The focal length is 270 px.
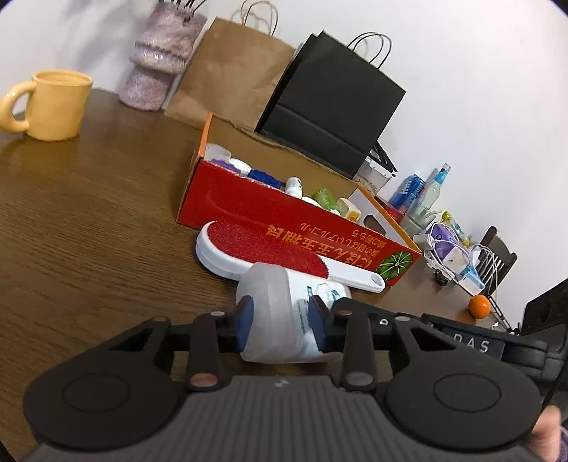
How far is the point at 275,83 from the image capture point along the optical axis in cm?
51.1

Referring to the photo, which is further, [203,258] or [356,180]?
[356,180]

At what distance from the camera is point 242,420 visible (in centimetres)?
4.5

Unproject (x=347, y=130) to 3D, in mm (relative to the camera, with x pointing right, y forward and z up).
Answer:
(147, 561, 243)

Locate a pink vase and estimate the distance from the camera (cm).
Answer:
[156, 64], 40.0 cm

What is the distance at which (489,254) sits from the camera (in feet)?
3.105

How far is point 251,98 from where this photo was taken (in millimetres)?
517

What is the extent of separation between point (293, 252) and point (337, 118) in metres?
0.417

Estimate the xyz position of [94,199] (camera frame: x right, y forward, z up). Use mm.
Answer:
(-176, 201, 36)

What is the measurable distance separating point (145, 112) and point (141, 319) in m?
0.489

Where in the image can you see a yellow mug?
[57,103]

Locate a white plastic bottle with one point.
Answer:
(280, 313)

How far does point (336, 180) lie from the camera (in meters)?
0.506

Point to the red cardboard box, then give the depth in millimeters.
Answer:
(298, 227), 270 millimeters

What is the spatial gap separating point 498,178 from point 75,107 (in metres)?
1.330

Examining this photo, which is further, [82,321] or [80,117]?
[80,117]

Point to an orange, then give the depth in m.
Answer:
(479, 306), 0.494 m

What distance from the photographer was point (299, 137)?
554mm

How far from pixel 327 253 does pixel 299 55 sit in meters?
0.464

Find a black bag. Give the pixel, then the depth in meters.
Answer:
(334,100), 0.517 meters

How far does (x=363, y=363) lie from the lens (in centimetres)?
6.6

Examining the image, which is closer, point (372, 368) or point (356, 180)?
point (372, 368)

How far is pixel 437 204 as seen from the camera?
858 millimetres
